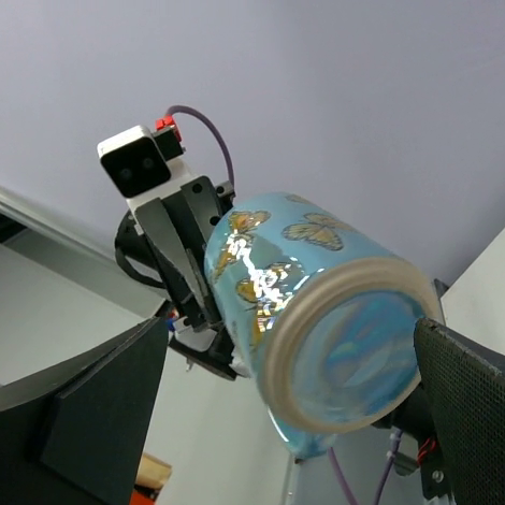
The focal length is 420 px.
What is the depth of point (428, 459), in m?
0.531
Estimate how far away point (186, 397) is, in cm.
243.7
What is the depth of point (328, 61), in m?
0.623
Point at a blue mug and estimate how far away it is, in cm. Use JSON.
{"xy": [320, 305], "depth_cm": 15.3}
